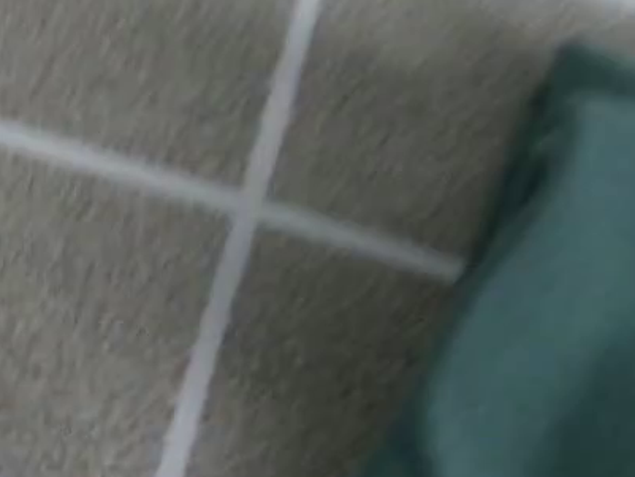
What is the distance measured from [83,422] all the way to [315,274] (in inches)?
1.27

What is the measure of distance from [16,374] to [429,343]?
0.048m

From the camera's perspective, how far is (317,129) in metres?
0.174

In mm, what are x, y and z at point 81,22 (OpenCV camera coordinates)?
(-29, -26, 173)

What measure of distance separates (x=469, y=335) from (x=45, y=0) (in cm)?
6.5

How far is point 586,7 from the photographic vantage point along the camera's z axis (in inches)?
7.22

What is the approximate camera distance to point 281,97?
0.174 m

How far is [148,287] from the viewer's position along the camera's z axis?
166 mm

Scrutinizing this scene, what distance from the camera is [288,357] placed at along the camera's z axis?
16.6 cm

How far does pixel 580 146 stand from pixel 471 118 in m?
0.014

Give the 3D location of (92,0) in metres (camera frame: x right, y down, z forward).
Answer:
(-0.027, -0.029, 0.174)

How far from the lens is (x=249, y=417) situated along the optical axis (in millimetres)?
163

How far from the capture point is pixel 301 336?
167 mm

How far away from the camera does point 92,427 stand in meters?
0.160

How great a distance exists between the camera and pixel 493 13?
0.595 feet

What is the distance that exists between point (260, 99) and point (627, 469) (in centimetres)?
6.2

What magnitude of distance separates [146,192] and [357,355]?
0.103 feet

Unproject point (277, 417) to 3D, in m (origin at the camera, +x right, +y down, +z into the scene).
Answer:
(-0.005, 0.021, 0.164)
